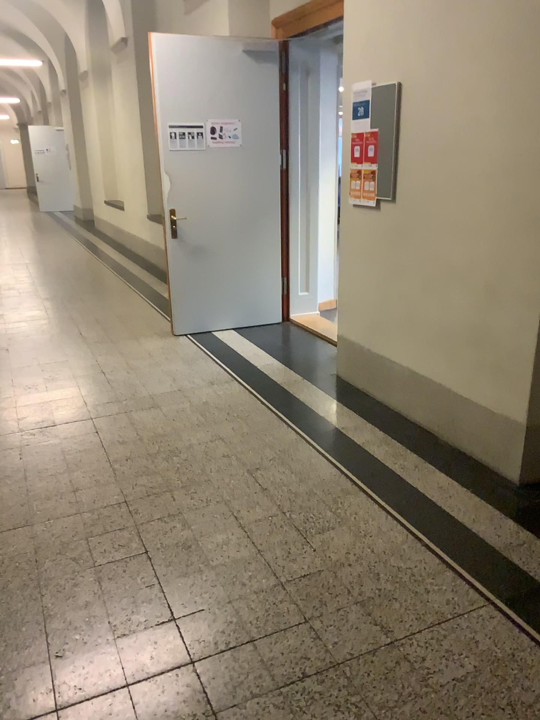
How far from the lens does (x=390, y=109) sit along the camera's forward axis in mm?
3268

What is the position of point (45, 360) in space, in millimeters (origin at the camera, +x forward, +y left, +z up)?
(4531, 1700, -60)

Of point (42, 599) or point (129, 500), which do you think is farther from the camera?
point (129, 500)

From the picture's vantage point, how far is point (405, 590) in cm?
211

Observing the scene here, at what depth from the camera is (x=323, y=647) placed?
6.17ft

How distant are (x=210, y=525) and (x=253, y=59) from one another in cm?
385

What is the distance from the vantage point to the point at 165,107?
4.70 meters

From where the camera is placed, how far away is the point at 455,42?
273cm

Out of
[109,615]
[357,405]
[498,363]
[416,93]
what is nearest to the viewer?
[109,615]

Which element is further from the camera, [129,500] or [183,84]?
[183,84]

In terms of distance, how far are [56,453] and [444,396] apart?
2.08 metres

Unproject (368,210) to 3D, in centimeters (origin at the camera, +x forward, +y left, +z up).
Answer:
(359, -60, 85)

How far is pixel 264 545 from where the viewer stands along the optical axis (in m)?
2.37

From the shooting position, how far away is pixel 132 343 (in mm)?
4883

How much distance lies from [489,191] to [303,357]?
7.12ft

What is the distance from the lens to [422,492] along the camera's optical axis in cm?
272

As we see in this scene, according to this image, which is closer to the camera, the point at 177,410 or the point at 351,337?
the point at 177,410

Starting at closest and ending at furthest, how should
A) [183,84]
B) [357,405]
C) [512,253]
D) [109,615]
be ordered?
[109,615] < [512,253] < [357,405] < [183,84]

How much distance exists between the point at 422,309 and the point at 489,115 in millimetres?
1039

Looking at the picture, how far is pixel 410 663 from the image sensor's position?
181 cm

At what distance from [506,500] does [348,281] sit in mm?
1791

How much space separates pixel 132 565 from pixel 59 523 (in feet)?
1.54

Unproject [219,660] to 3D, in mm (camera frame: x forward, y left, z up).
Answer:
(1838, 152, -951)
